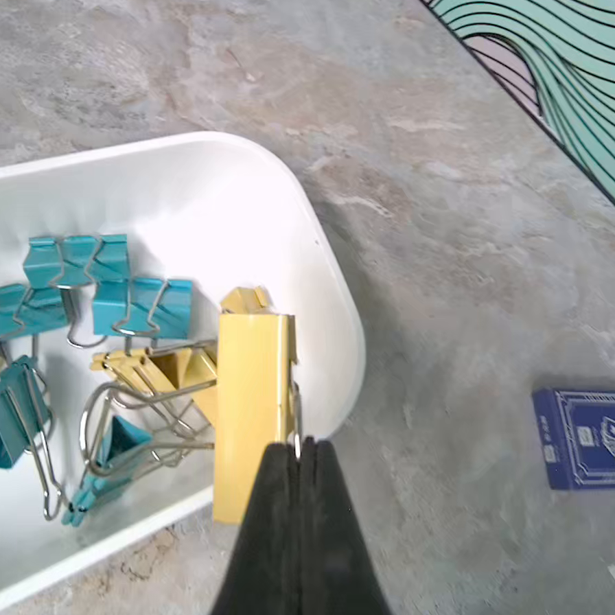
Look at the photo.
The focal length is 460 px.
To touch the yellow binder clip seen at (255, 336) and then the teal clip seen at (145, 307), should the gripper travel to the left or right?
left
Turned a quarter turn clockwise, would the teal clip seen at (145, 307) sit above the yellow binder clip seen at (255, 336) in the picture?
yes
